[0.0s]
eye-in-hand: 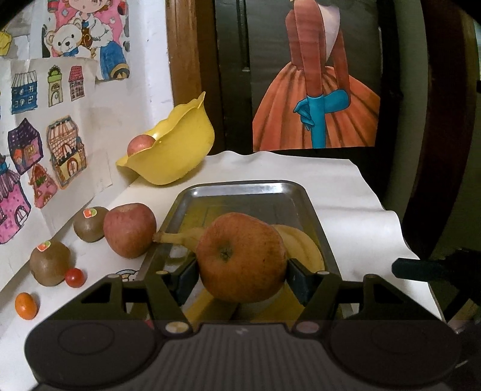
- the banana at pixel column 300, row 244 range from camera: 8.4 in
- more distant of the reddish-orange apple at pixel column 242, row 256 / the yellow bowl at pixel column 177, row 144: the yellow bowl
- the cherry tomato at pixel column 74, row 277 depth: 7.7 in
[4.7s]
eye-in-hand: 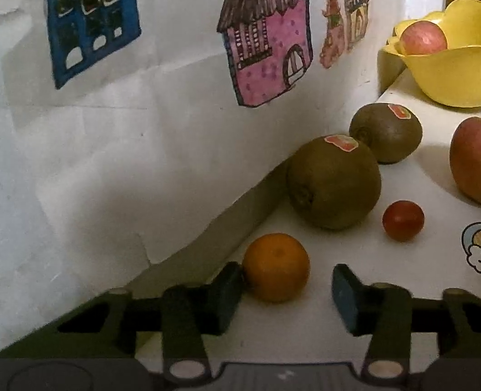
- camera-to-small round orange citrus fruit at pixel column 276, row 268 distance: 5.9 in
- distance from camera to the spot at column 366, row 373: 2.2 in
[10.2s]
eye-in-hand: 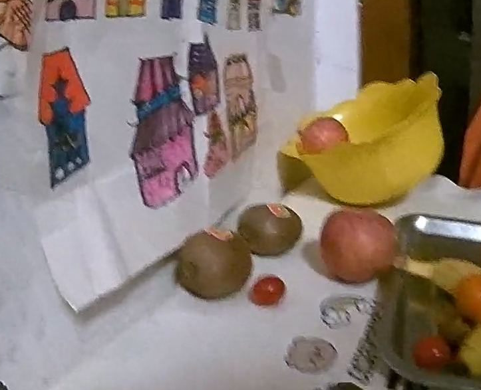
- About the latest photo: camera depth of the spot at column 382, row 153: 20.6 in
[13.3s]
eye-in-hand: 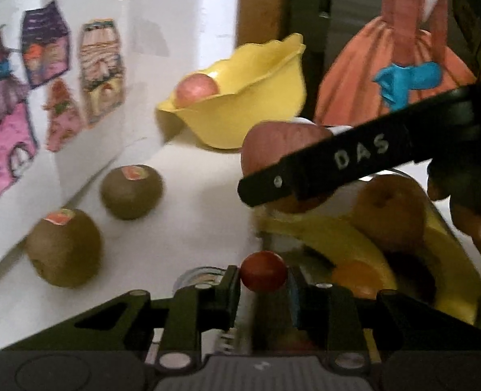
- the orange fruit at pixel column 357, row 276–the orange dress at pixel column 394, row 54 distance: 31.4 in
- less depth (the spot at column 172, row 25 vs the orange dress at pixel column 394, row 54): the spot at column 172, row 25
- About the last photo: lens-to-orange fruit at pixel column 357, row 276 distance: 5.8 in
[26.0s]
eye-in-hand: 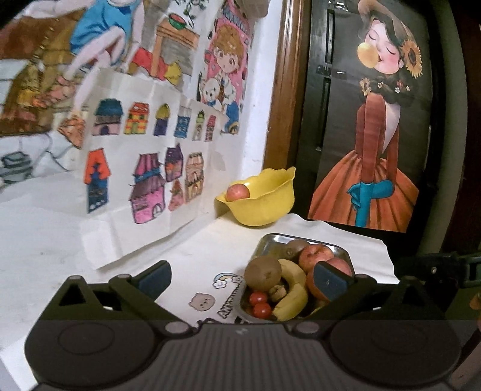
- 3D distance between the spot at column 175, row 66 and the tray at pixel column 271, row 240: 16.5 in
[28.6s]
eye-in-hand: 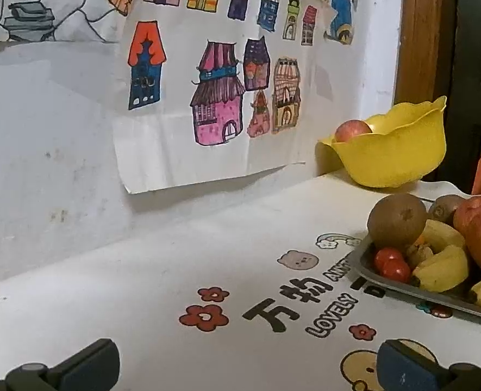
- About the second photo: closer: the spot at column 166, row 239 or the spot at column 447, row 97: the spot at column 166, row 239
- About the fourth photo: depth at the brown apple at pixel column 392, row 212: 7.8 in
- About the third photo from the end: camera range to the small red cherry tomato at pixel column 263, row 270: 4.9 in
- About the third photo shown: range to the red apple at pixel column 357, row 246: 15.5 in
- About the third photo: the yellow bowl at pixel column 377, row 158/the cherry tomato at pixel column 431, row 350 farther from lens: the yellow bowl
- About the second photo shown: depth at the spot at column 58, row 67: 3.4 in
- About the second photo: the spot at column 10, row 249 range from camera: 3.4 in
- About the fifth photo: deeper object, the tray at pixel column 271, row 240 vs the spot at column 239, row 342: the tray at pixel column 271, row 240
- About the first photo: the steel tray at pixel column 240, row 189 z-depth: 14.6 in
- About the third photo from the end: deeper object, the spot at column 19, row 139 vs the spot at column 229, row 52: the spot at column 229, row 52
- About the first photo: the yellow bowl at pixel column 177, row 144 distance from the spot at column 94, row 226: 7.2 in
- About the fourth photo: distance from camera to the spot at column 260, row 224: 9.5 in
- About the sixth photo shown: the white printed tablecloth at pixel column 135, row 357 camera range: 8.2 in
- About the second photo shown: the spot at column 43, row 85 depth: 3.3 in
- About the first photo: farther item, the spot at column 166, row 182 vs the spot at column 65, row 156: the spot at column 166, row 182
